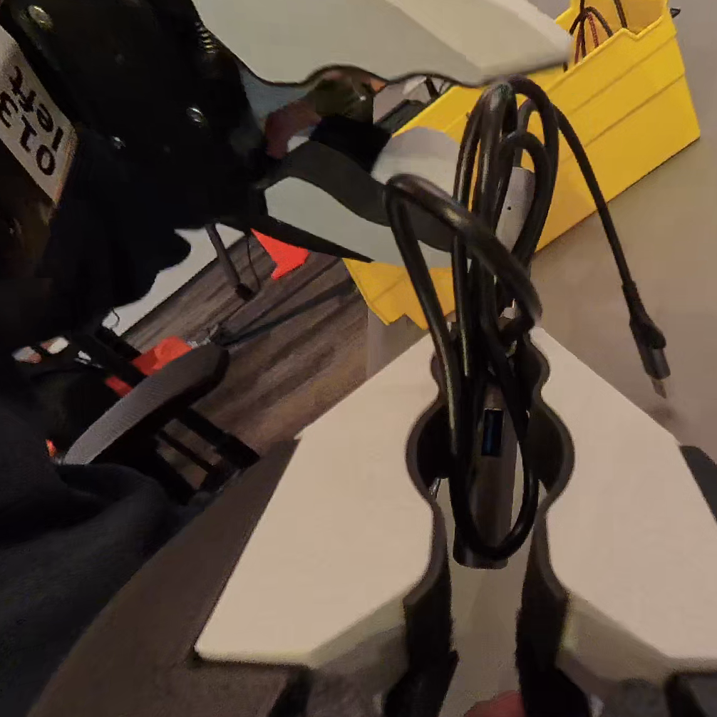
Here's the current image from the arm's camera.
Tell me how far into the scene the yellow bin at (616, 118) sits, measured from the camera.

38.9 cm

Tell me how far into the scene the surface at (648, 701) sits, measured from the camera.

5.2 cm

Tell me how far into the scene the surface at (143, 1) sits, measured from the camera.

16.3 cm

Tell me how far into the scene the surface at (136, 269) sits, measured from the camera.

37.4 cm

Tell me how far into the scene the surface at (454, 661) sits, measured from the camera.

24.5 cm

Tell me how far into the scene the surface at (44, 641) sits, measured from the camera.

27.7 cm

